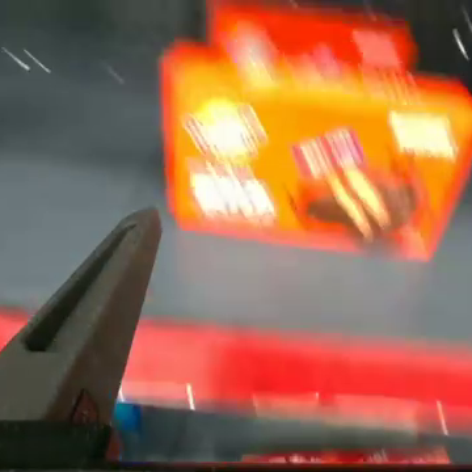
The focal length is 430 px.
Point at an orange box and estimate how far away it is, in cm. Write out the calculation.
Pixel: (319, 159)
Opposite edges: (304, 245), (326, 74)
Apparent size = √((326 − 304)² + (245 − 74)²) = 172 px
Real size ≈ 10.9 cm
Depth = focal length × real size ÷ apparent size = 430 × 10.9 ÷ 172 = 27.2 cm
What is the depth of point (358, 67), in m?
0.37
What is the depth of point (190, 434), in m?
0.58
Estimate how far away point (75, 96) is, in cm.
39.4
